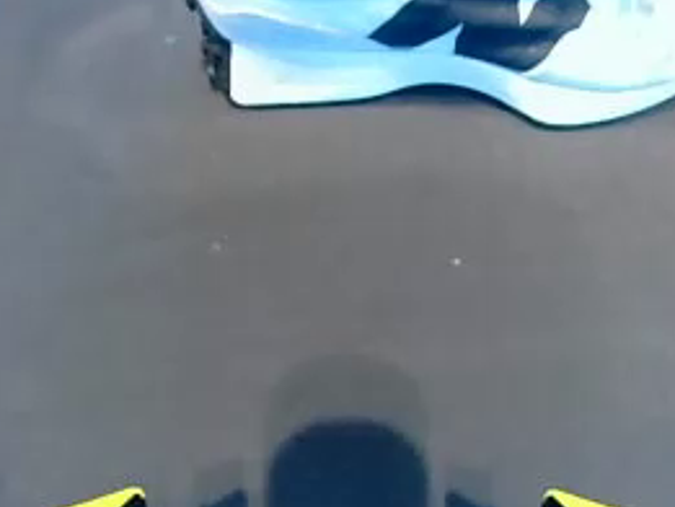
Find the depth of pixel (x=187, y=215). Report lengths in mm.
~252 mm

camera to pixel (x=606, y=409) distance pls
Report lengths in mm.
~219 mm

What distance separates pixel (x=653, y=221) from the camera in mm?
~245 mm

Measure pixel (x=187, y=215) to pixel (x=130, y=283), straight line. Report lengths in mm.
~42 mm

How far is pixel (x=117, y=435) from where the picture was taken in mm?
~222 mm

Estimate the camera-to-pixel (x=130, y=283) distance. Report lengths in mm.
~243 mm

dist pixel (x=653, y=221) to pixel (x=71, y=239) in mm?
~295 mm

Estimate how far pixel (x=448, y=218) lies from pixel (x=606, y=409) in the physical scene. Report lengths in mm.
~115 mm

